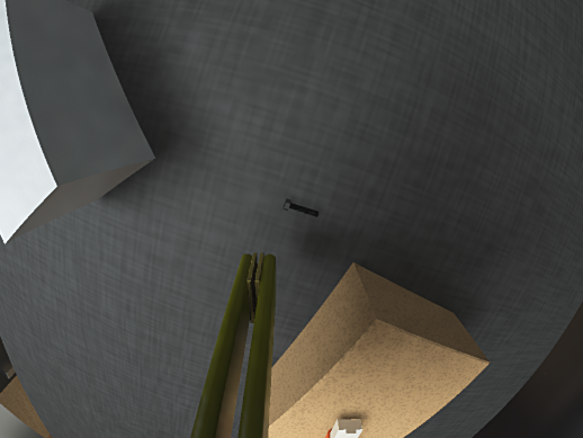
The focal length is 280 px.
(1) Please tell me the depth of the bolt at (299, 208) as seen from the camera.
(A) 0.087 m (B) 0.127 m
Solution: (B)
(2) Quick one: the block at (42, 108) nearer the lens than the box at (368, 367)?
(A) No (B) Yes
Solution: (B)
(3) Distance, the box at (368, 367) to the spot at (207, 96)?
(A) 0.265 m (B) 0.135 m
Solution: (B)
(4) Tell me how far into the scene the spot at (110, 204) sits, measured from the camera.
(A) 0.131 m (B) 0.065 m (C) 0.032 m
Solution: (A)
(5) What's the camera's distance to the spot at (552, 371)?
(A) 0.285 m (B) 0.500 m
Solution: (A)
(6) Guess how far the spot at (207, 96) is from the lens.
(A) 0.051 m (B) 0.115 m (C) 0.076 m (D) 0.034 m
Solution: (B)
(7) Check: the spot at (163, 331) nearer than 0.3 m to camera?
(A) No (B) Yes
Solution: (B)
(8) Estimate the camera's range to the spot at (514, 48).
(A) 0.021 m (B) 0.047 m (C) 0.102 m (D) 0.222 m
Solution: (C)
